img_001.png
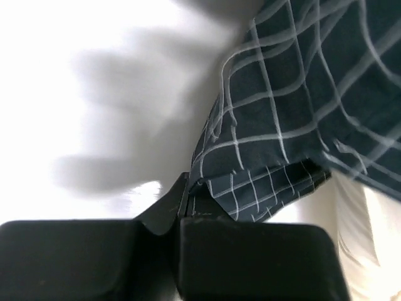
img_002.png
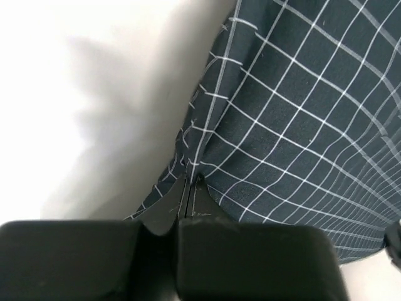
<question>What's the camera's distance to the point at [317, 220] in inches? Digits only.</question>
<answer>10.6</answer>
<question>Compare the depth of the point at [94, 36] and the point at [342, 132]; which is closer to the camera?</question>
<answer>point at [94, 36]</answer>
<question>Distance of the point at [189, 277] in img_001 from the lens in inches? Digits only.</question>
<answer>1.2</answer>
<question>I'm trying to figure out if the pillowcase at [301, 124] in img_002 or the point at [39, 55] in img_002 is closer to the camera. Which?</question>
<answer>point at [39, 55] in img_002</answer>
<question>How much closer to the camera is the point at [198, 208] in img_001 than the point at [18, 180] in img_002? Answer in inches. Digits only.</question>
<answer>2.4</answer>
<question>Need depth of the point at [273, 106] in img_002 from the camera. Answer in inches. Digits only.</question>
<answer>7.2</answer>
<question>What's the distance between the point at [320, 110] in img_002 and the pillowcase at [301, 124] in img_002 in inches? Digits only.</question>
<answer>0.8</answer>
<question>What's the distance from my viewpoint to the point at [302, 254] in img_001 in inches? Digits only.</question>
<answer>1.2</answer>
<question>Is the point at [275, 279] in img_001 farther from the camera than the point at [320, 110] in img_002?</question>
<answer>no</answer>
